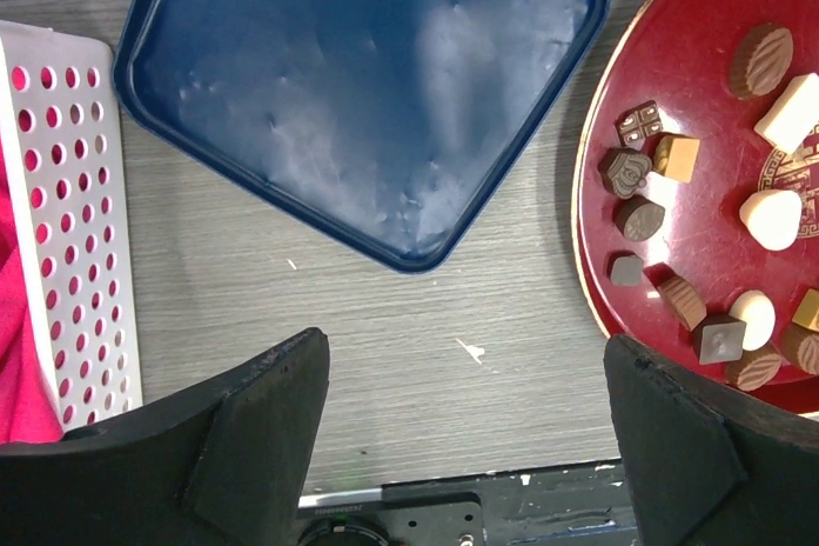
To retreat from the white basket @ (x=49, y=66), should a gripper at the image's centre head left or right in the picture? right
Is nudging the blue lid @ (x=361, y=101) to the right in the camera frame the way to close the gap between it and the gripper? yes
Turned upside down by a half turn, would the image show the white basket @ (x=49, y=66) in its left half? no
